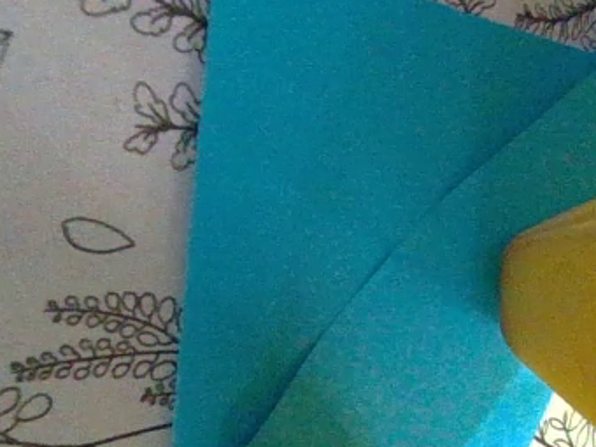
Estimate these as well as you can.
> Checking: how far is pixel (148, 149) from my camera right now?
0.073 m
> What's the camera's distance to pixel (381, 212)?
0.085 m
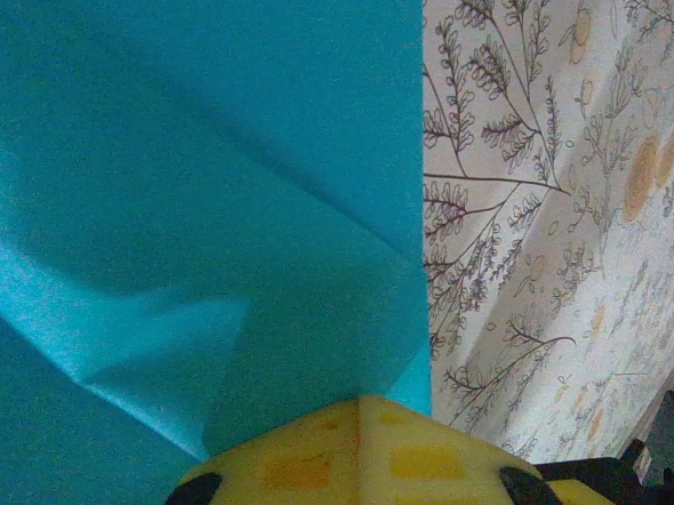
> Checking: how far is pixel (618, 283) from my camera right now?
0.217 m
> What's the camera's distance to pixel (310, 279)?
0.073 m
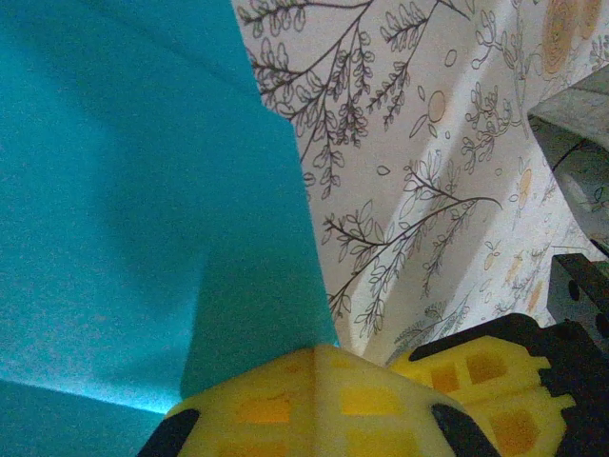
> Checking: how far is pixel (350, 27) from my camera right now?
0.076 m
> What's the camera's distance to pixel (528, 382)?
0.091 m
